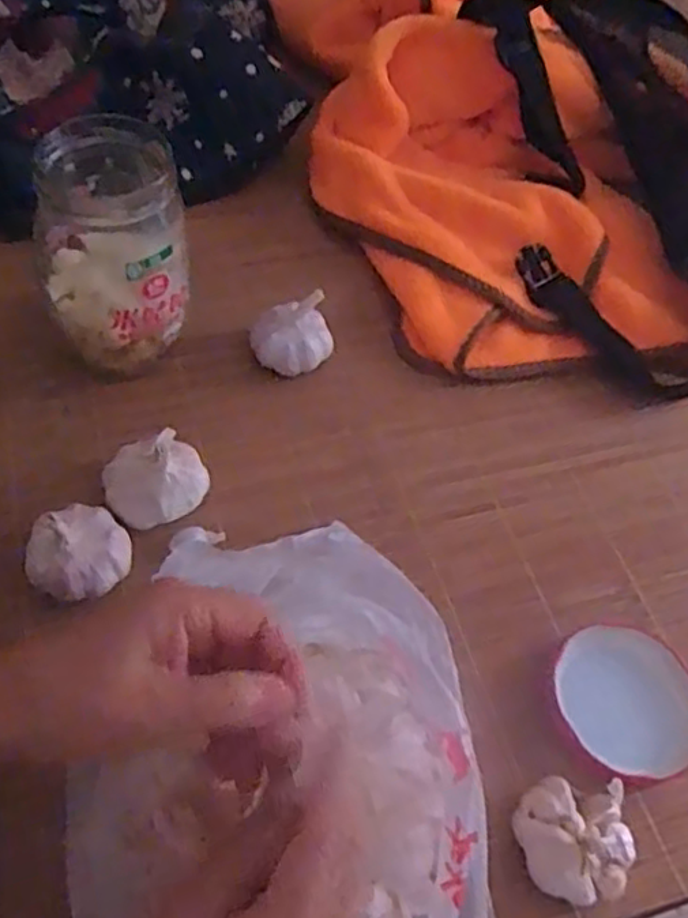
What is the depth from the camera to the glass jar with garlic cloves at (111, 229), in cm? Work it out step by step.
Edges: (101, 116), (121, 374)
Real size parallel to the image plane ≈ 16.4 cm
Size in pixels = √((121 − 101)² + (374 − 116)²) = 259 px
Focal length ≈ 790 px
Depth = focal length × real size / size in pixels = 790 × 16.4 / 259 = 50.0 cm
